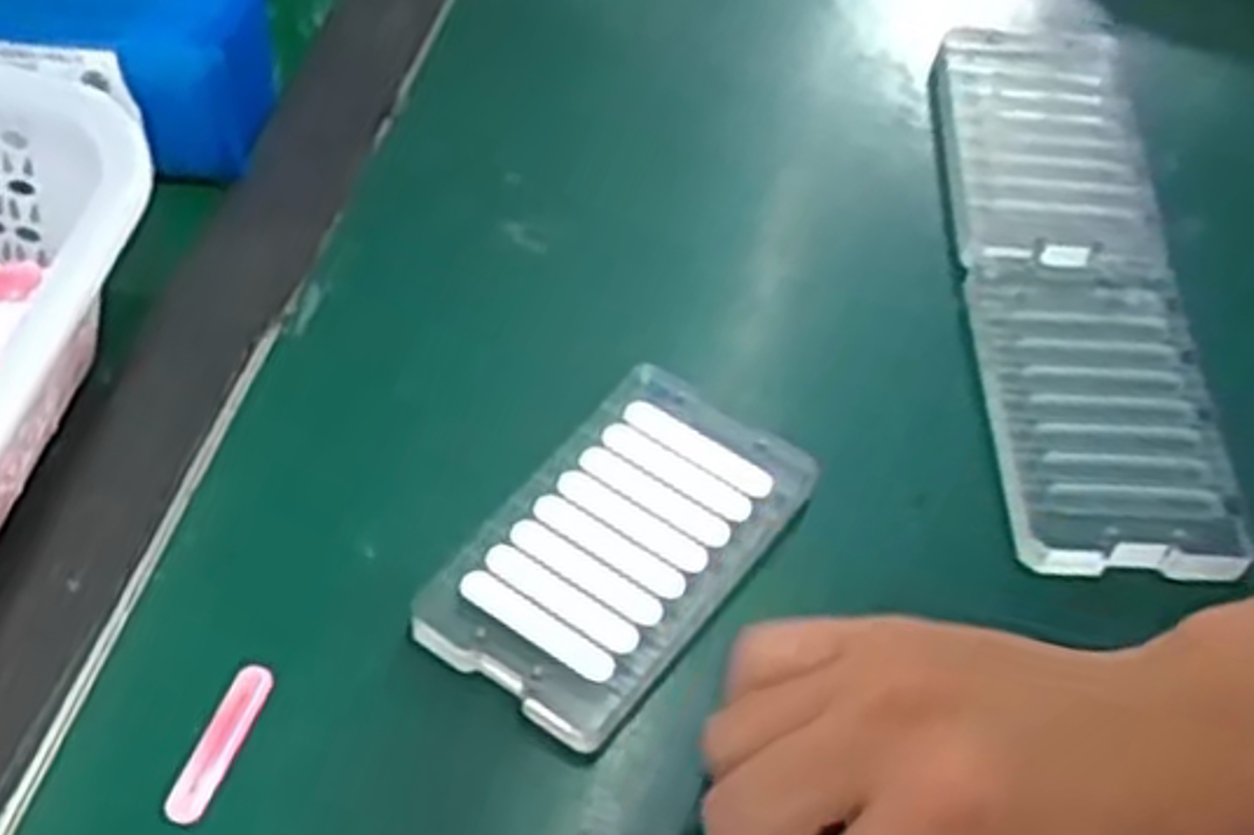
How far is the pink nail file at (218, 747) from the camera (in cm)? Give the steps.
Edges: (263, 666), (174, 825)
Actual size ≈ 5.1 cm
Apparent size = √((263 − 174)² + (825 − 666)²) = 182 px
Focal length ≈ 1530 px
Distance = focal length × actual size ÷ apparent size = 1530 × 5.1 ÷ 182 = 42.9 cm
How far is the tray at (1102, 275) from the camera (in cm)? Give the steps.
Edges: (999, 29), (1138, 573)
Actual size ≈ 19.4 cm
Apparent size = √((1138 − 999)² + (573 − 29)²) = 561 px
Distance = focal length × actual size ÷ apparent size = 1530 × 19.4 ÷ 561 = 52.9 cm
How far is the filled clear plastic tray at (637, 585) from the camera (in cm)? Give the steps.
Edges: (727, 413), (496, 688)
Actual size ≈ 10.8 cm
Apparent size = √((727 − 496)² + (688 − 413)²) = 359 px
Distance = focal length × actual size ÷ apparent size = 1530 × 10.8 ÷ 359 = 46.0 cm
